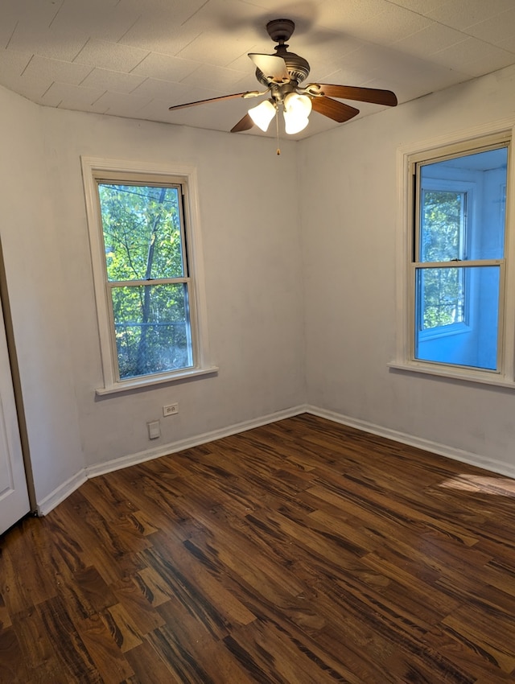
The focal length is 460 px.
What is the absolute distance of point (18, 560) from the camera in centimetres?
244

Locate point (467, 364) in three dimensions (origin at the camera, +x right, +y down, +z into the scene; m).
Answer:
(1.50, 0.16, 3.34)

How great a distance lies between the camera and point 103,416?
345 centimetres

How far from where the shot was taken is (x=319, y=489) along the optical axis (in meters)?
3.06

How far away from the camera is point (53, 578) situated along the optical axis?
7.50 feet

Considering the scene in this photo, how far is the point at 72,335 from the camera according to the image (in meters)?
3.25

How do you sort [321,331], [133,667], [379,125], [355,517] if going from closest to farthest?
1. [133,667]
2. [355,517]
3. [379,125]
4. [321,331]

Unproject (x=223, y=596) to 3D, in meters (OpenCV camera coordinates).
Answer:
(-0.16, 1.16, 2.11)

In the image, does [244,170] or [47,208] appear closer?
[47,208]

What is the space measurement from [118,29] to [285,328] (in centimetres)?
278

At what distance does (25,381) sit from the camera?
9.15ft

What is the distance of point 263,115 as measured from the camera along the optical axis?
2240mm

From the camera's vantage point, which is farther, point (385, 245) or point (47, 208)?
point (385, 245)

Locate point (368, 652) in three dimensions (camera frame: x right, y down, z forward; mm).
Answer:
(424, 1181, 1770)

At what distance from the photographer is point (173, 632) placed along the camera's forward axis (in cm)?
191

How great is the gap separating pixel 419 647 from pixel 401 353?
2258 mm

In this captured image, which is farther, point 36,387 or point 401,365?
point 401,365

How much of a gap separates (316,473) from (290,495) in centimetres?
36

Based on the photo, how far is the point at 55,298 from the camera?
3.09 m

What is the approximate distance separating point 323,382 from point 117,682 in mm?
3102

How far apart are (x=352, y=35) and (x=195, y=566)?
2760mm

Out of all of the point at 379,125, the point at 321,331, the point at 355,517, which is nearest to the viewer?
the point at 355,517

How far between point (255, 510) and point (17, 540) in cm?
137
